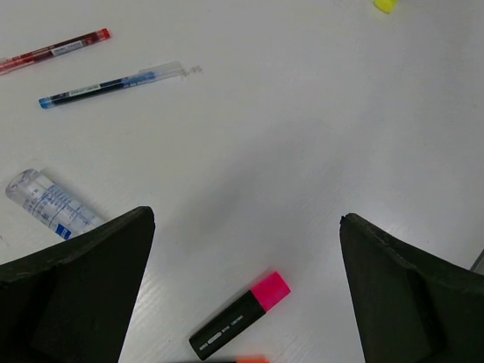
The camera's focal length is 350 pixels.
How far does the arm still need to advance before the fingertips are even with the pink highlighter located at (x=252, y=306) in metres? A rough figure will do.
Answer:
About 0.03 m.
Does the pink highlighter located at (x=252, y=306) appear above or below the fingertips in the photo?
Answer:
Below.
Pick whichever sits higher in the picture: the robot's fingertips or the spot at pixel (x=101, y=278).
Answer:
The robot's fingertips.
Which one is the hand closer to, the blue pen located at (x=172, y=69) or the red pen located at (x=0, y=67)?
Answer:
The blue pen.
